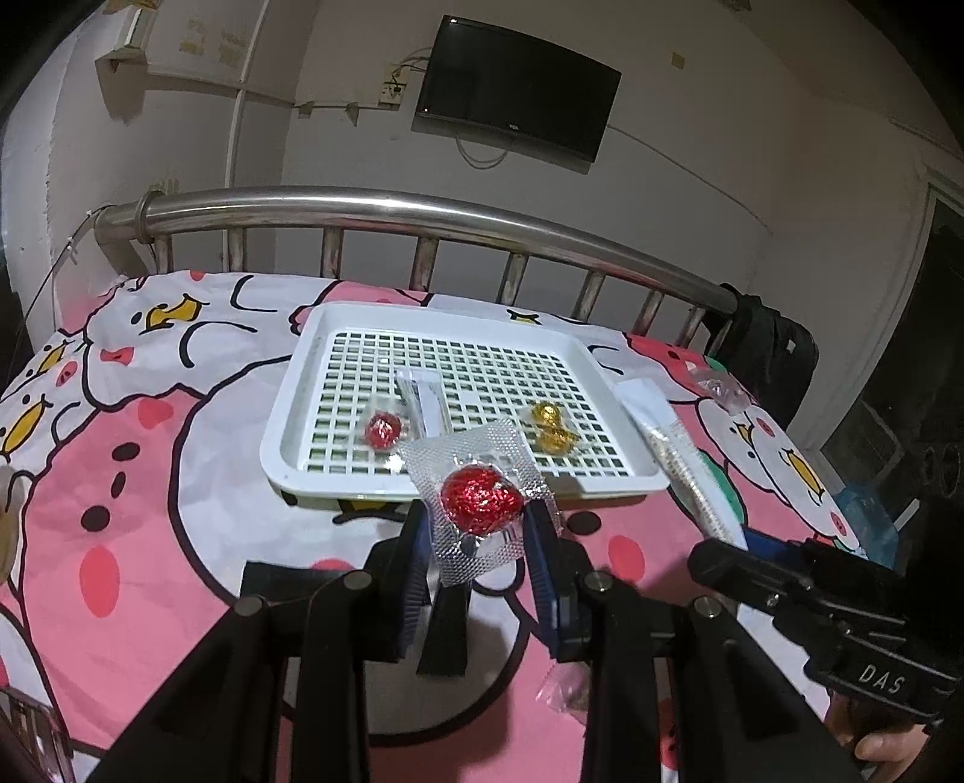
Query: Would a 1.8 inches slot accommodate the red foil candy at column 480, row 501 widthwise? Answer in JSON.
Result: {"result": true}
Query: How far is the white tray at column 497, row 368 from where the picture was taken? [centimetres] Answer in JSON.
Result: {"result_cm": 39.1}
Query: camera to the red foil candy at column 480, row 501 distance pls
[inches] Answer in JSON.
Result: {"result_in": 4.7}
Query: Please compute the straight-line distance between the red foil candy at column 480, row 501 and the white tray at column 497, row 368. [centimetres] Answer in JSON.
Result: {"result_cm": 28.3}
